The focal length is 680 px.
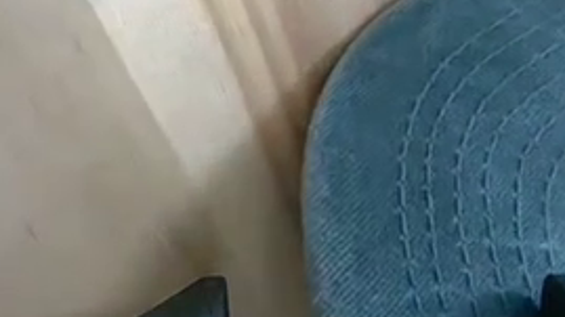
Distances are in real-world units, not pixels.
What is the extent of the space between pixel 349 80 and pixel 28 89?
48mm

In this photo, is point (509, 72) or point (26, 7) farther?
point (509, 72)

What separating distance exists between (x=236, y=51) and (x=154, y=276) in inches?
1.49

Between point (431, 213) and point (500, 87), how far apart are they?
0.025m

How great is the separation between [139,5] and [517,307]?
0.268 ft

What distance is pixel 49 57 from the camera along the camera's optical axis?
9.5 centimetres

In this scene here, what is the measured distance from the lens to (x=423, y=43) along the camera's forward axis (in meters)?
0.114

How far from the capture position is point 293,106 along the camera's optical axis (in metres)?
0.117

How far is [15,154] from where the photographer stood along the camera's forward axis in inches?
3.72

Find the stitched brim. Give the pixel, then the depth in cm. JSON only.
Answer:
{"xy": [488, 185], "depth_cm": 11.6}

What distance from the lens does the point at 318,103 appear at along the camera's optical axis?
0.112 meters

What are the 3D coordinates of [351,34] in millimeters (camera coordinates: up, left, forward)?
(22, -13, 122)

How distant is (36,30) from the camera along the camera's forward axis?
9.4cm

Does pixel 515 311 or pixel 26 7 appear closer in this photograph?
pixel 26 7

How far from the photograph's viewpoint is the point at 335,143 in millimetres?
110

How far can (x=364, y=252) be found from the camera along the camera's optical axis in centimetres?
11.1

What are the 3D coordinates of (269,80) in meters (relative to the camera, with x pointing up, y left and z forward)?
(0.013, 0.002, 0.114)
